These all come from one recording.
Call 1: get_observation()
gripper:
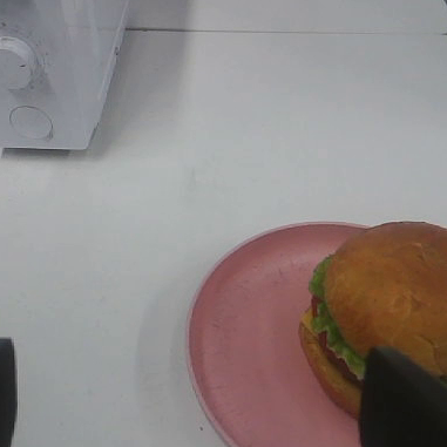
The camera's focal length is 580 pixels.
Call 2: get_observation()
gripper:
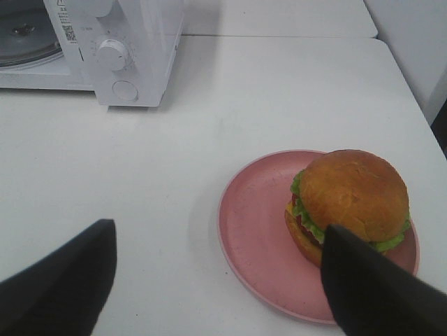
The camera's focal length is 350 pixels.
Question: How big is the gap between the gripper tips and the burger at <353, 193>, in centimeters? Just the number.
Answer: 20.8

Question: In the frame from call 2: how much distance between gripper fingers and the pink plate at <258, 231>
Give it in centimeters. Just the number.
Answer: 26.5

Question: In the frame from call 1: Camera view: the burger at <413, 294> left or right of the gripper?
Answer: right

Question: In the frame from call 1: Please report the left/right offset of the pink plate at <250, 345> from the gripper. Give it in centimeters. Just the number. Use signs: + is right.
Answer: +3.5

